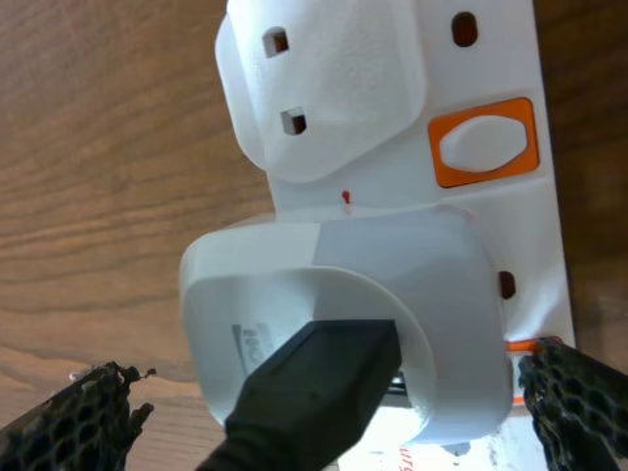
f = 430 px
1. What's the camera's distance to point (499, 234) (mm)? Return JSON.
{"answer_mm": 93}
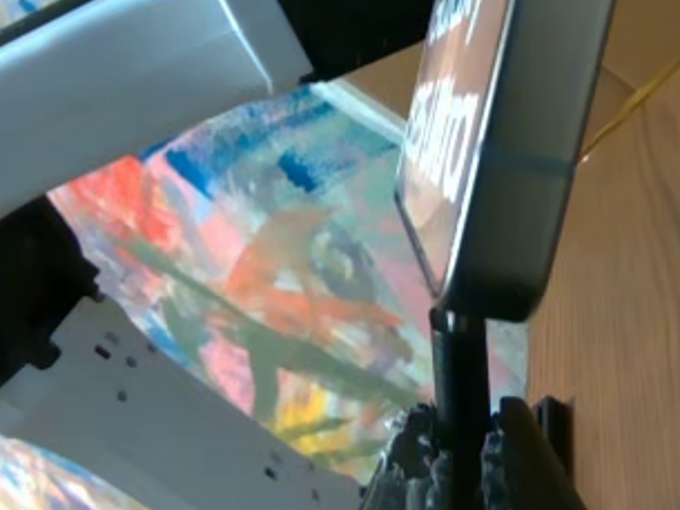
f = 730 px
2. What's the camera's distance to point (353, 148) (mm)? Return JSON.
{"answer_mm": 938}
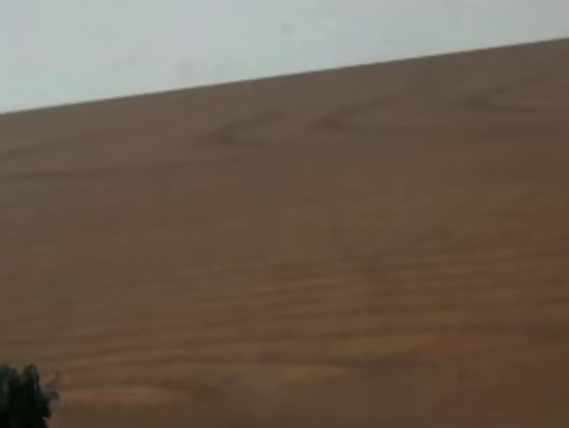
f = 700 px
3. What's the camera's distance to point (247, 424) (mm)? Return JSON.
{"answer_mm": 311}
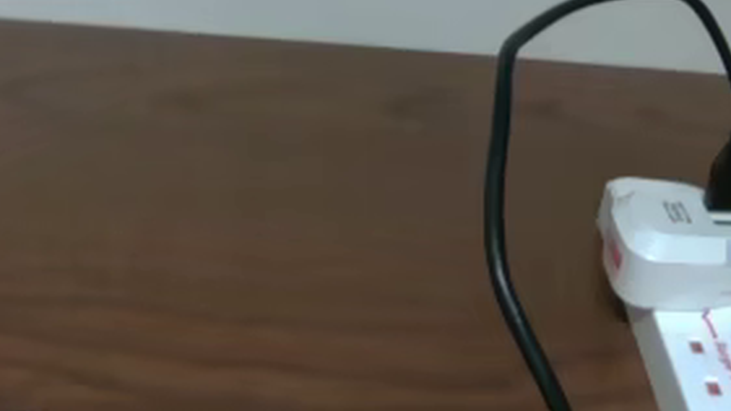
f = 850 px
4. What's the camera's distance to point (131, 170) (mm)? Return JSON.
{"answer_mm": 462}
